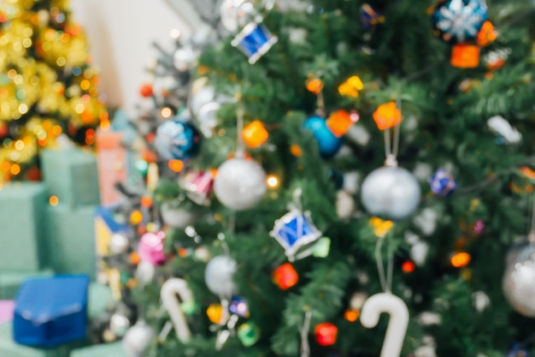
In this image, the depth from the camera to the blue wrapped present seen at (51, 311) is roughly 166.0 centimeters.
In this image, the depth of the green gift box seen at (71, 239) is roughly 216.9 centimeters.
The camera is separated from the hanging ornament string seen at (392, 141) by 109.0 centimeters.
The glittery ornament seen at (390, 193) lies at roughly 100.1 centimeters from the camera.
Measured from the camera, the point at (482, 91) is 101.3 centimeters away.
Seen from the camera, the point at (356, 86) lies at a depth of 103.1 centimeters.
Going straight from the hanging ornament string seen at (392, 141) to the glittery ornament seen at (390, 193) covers 11.1 centimeters.
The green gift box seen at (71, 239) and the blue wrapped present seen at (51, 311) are 52.5 centimeters apart.
